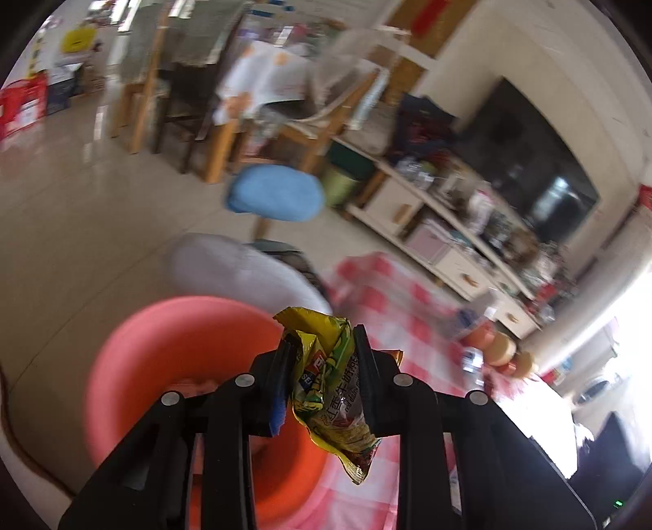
(1) Now find how far the crumpled yellow-green snack wrapper at x=330, y=391 is from the orange-pink basin at x=162, y=359. No need to be exact. Tell me briefly.
Solution: Best guess: 22 cm.
(2) Let me know the depth of the orange-pink basin at x=162, y=359. No need to be exact. Tell me briefly.
Solution: 22 cm from the camera.
(3) Work out how much farther the point at x=299, y=448 lies from the camera than the crumpled yellow-green snack wrapper at x=330, y=391 does. No need to be exact. Tell me briefly.
Solution: About 12 cm further away.
(4) Distance of the point at x=142, y=315 from the lens? No need to be exact. Tell me briefly.
Solution: I'd say 17 cm.
(5) Depth reading at the point at x=309, y=367? No need to be exact. Tell me briefly.
Solution: Maybe 10 cm.
(6) distance from camera to the point at x=327, y=377? No need to be exact. Tell me briefly.
Solution: That's 9 cm.
(7) Please tell me the depth of the point at x=438, y=224 as seen from the camera. No need to be exact. Tell me briefly.
Solution: Its depth is about 139 cm.
